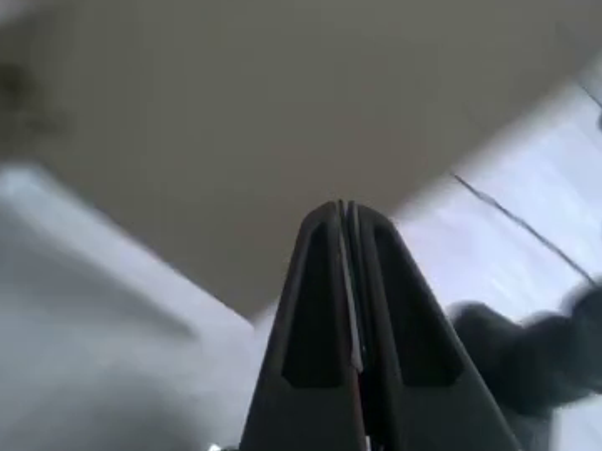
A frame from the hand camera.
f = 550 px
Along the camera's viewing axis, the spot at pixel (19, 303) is 770 mm out.
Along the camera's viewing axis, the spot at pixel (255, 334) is 963 mm out.
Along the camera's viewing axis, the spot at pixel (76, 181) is 747 mm out.
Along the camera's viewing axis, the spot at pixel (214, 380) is 889 mm out.
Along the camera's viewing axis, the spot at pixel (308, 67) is 505 mm out.
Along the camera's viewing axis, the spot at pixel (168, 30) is 541 mm out.
